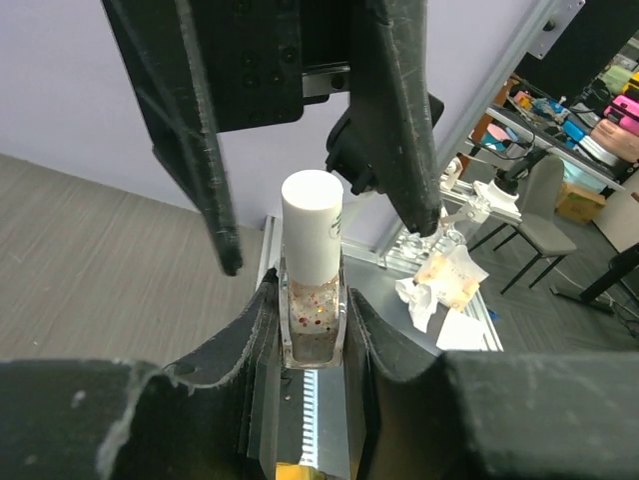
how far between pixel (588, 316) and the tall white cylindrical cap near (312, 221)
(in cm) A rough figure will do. Somewhere around 349 centimetres.
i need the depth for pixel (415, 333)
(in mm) 836 millimetres, roughly.
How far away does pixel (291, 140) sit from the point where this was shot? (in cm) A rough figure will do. Maybe 80 centimetres.
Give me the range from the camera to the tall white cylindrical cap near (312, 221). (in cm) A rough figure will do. Roughly 10 centimetres from the viewpoint.
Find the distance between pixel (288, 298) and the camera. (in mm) About 120 millimetres from the camera.
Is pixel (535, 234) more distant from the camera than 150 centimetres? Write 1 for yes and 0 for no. 1
